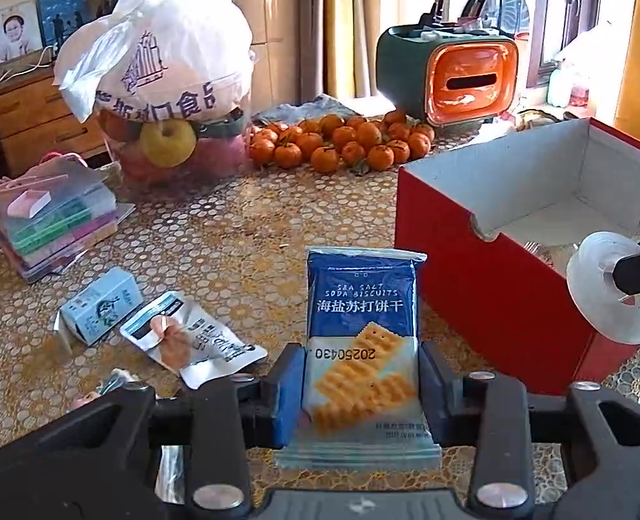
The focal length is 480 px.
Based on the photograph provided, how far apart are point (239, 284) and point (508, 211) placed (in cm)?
28.6

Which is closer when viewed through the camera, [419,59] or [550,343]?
[550,343]

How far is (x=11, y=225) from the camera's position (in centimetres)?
45.2

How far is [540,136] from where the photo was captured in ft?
1.476

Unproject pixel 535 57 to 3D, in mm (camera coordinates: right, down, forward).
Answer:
(1112, -1053, 2179)

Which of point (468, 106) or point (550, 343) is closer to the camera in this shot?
point (550, 343)

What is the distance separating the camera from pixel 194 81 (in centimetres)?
48.8

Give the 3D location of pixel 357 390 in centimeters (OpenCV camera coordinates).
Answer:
(1.1, 3.9, 14.2)

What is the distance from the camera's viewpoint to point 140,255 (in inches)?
19.28

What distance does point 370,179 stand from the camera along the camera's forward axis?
59.5cm

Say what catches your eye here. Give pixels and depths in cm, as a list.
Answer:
- blue soda biscuit packet [361,326]: 15.9 cm
- roll [617,290]: 19.4 cm

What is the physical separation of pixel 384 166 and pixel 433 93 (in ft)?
0.476

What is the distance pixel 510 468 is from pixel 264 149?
1.939 ft

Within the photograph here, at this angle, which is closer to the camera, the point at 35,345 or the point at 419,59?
the point at 35,345

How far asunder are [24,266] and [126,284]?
0.156 meters

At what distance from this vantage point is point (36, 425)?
1.039ft

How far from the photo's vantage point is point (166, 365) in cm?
36.5

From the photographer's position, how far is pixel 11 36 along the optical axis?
1.405 meters
